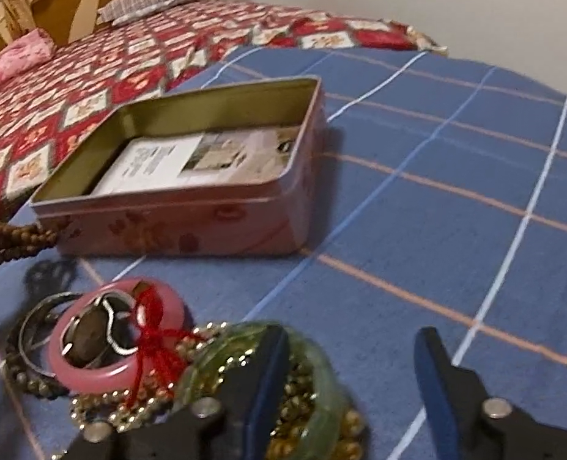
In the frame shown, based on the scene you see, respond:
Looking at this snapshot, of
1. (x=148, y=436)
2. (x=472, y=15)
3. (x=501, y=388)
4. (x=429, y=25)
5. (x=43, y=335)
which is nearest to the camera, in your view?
(x=148, y=436)

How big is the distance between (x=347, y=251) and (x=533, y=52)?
1359mm

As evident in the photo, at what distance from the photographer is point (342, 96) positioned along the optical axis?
13.83 inches

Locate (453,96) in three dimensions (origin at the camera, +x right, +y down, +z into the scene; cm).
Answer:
(15.9, -13.1, 31.7)

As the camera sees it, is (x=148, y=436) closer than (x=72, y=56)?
Yes

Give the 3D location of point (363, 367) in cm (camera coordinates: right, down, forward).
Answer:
(3.3, 5.8, 14.8)

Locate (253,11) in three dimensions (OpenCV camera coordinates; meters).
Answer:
(-0.107, -0.616, 0.935)

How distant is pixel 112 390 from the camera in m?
0.14

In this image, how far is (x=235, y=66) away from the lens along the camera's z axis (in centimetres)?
42.5

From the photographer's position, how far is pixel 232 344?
0.14 meters

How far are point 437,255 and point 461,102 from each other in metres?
0.20

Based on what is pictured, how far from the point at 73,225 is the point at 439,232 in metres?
0.23

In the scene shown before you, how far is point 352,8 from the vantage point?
1.84 m

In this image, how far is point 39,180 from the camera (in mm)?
416

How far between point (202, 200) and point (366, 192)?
0.10 meters

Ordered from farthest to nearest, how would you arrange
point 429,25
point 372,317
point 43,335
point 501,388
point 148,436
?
point 429,25 > point 43,335 > point 372,317 > point 501,388 > point 148,436

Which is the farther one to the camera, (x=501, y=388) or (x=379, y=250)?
(x=379, y=250)

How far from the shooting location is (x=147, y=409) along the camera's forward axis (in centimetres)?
14.5

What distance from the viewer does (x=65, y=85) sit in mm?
773

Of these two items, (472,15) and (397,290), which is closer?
(397,290)

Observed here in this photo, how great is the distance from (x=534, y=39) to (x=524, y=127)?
3.829 ft

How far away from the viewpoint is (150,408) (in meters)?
0.14

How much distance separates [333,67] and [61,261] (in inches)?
13.34
